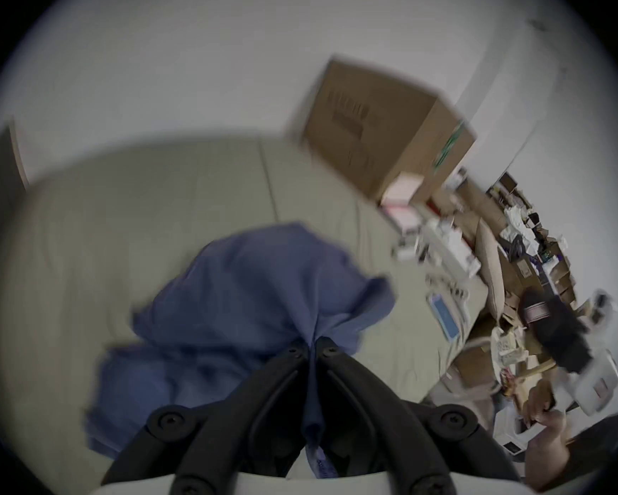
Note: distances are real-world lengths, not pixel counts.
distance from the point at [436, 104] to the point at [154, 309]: 32.5 inches.
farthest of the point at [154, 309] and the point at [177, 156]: The point at [177, 156].
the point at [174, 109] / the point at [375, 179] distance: 33.8 inches.
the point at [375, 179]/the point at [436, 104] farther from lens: The point at [375, 179].
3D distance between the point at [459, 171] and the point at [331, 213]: 93.4 inches.
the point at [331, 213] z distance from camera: 23.1 inches.
